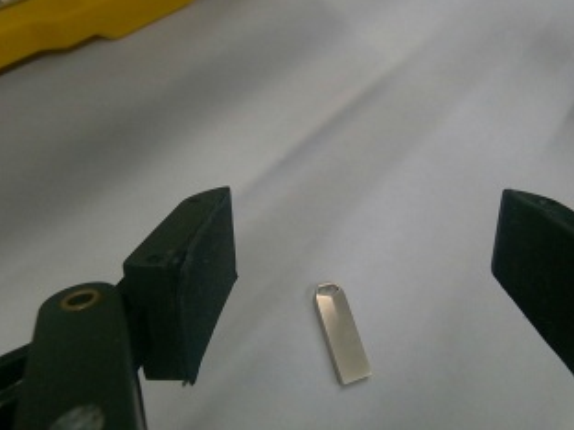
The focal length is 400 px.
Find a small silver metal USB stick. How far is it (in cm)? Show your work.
Position in the image: (343, 331)
Endpoints: (323, 282), (356, 380)
Apparent span = sqrt((356 - 323)^2 + (380 - 282)^2) = 103 px
Physical span ≈ 3.9 cm
Distance = focal length * physical span / apparent span = 400 * 3.9 / 103 = 15.1 cm
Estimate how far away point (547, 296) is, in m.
0.084
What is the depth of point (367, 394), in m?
0.149
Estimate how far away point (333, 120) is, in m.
0.209
